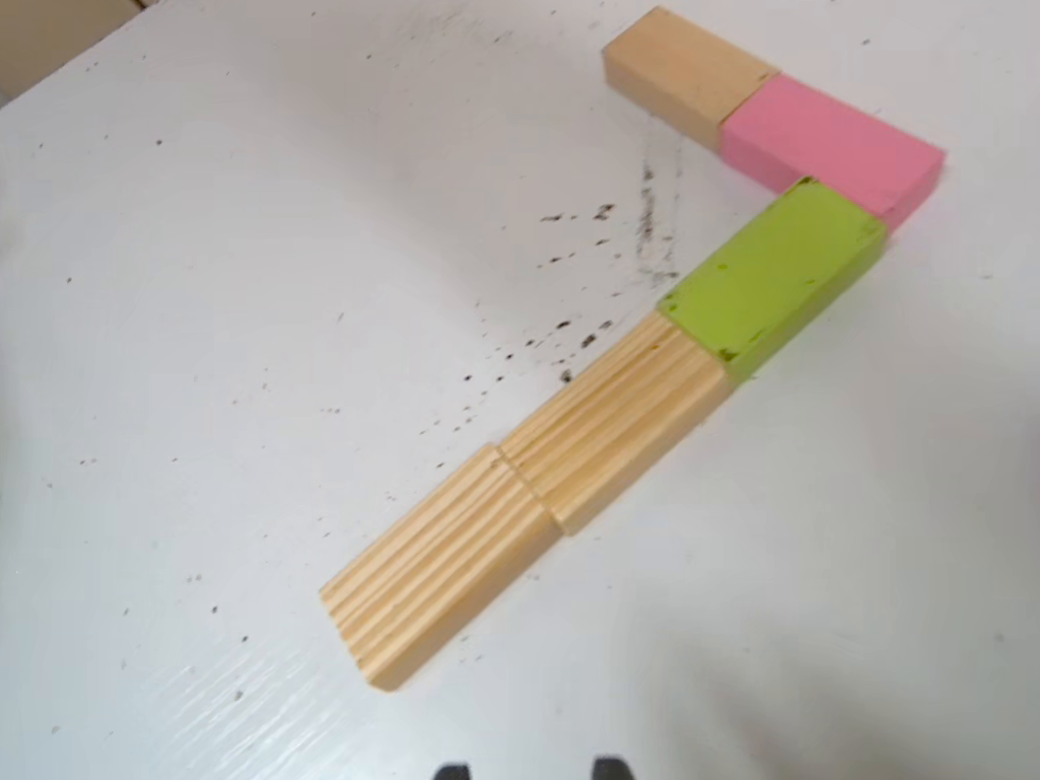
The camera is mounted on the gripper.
Teleop here, how wide is the wood block at (476,535) so I can set the jaws? Measure in centimeters.
3.1
Width of the wooden block at (591,441) please. Measure in centimeters.
3.1
how long the wood block at (476,535) is? Measure in centimeters.
6.1
Depth to the wood block at (476,535), please. Measure in centimeters.
18.1
Depth of the wooden block at (591,441) from the viewer? Measure in centimeters.
18.6
